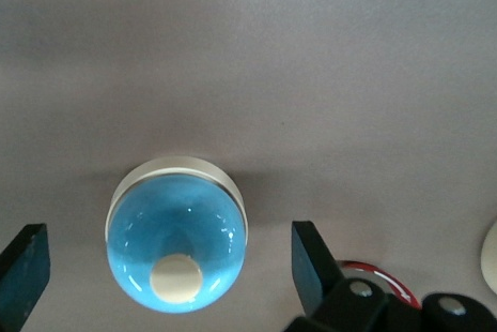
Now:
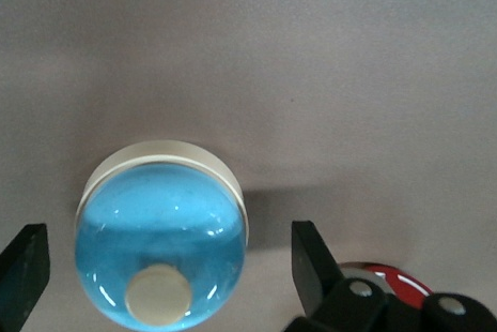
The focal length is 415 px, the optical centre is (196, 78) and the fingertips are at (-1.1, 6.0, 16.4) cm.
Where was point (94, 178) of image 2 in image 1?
[122, 186]
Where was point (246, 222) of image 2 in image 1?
[245, 223]
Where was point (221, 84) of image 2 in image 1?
[225, 110]
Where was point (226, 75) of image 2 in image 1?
[229, 103]
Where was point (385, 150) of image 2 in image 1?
[360, 165]
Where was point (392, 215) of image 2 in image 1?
[369, 220]
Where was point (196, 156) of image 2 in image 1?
[205, 169]
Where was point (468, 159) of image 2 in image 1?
[431, 172]
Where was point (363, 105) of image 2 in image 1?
[342, 127]
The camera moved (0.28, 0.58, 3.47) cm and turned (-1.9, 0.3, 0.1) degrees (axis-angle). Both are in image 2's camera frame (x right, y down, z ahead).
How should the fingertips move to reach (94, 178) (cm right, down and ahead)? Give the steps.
Match in image 1: (122, 186)
Lens distortion: small
Corrected for the turn = (122, 186) rotated by (1.9, -0.3, -0.1) degrees = (121, 172)
Parallax in x = 121 − 94 = 27 px
Pixels from centre = 121 − 196 = -75 px
Depth = (focal length × move right − pixels from centre × move ahead) ÷ parallax = (415 × 0.28 − (-75) × 3.47) ÷ 27 = (116.2 − (-260.25)) ÷ 27 = 376.45 ÷ 27 = 13.9 cm
Right of the camera = (x − centre x) × depth ÷ focal length = (94 − 196) × 13.9 ÷ 415 = -3.4 cm
Down from the camera = (y − centre y) × depth ÷ focal length = (178 − 78) × 13.9 ÷ 415 = 3.3 cm
From the fingertips = (right, down, depth) − fingertips = (-3.4, 3.3, 13.9) − (-1.1, 6.0, 16.4) = (-2.3, -2.7, -2.5) cm
If I closed now, would that point be between the fingertips? no
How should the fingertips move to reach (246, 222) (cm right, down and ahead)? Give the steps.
Match in image 1: (245, 223)
Lens distortion: small, but the point shifts too little to triangulate reliably
Estimated depth ≈ 15.3 cm
Right of the camera = (x − centre x) × depth ÷ focal length = (246 − 196) × 15.3 ÷ 415 = 1.8 cm
Down from the camera = (y − centre y) × depth ÷ focal length = (222 − 78) × 15.3 ÷ 415 = 5.3 cm
From the fingertips = (right, down, depth) − fingertips = (1.8, 5.3, 15.3) − (-1.1, 6.0, 16.4) = (2.9, -0.7, -1.1) cm
If I closed now, would that point be between the fingertips? maybe
